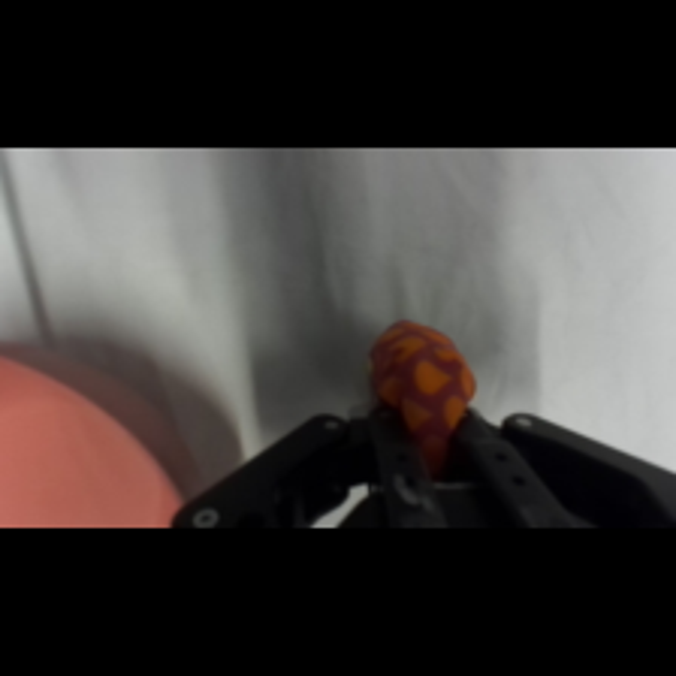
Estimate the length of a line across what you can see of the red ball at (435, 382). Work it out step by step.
Physical size ≈ 2.8 cm
Opposite edges: (395, 412), (463, 362)
Apparent size = √((463 - 395)² + (412 - 362)²) = 84 px
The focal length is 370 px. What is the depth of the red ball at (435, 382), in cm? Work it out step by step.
Distance = focal length · physical size / apparent size = 370 · 2.8 / 84 = 12.3 cm
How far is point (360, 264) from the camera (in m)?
0.160
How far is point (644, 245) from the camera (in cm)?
16.4
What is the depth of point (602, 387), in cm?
17.4
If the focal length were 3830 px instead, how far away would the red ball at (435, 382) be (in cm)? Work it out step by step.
Distance = focal length · physical size / apparent size = 3830 · 2.8 / 84 = 127.7 cm
